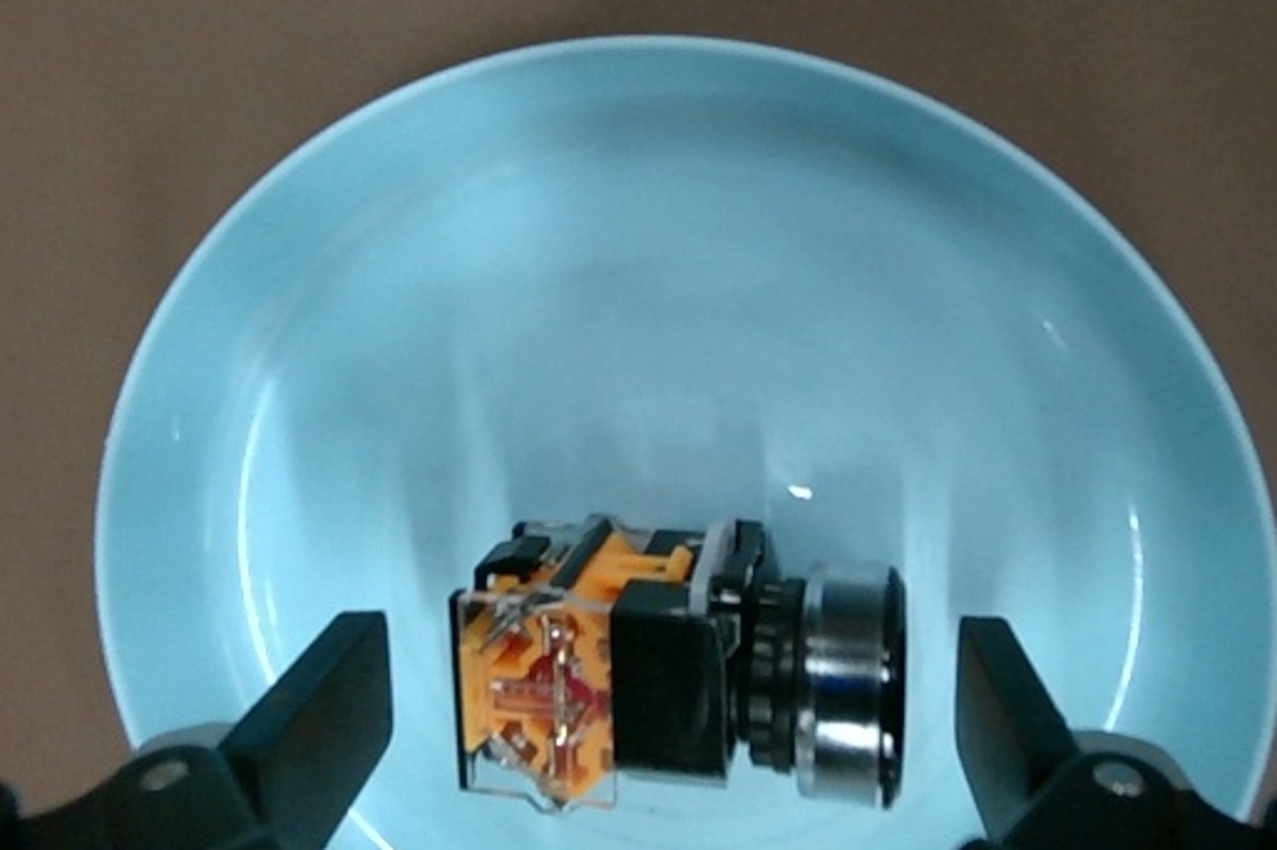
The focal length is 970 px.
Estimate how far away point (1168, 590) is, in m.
0.152
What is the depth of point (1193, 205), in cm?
15.0
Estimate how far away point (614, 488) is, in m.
0.161
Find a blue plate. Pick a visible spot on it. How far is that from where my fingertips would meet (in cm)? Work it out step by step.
Where the fingertips would meet: at (673, 670), depth ≈ 16.4 cm
Blue plate: at (652, 282), depth ≈ 15.3 cm
Ahead = object depth - fingertip depth = 15.3 - 16.4 = -1.1 cm
Right of the fingertips ≈ -0.3 cm
Down from the fingertips ≈ -6.6 cm
Straight-line distance = sqrt(ahead^2 + right^2 + down^2) = sqrt((-1.1)^2 + (-0.3)^2 + (-6.6)^2) = 6.7 cm
